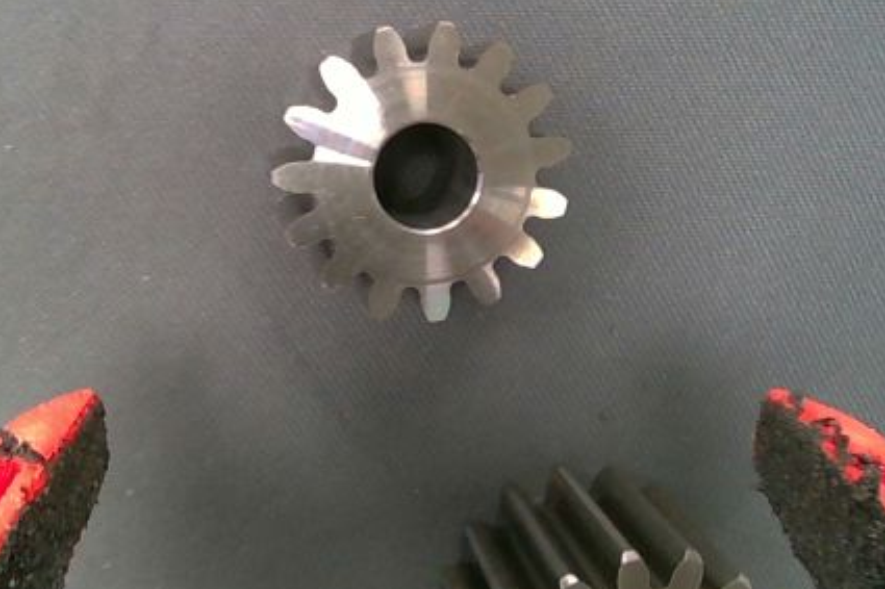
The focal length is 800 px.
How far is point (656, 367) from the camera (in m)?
0.148
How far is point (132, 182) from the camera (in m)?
0.132
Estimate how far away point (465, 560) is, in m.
0.149
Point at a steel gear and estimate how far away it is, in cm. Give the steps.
Pixel: (419, 177)
Edges: (324, 60), (500, 257)
Apparent size = √((500 − 324)² + (257 − 60)²) = 264 px
True size ≈ 3.8 cm
Depth = focal length × true size ÷ apparent size = 800 × 3.8 ÷ 264 = 11.5 cm
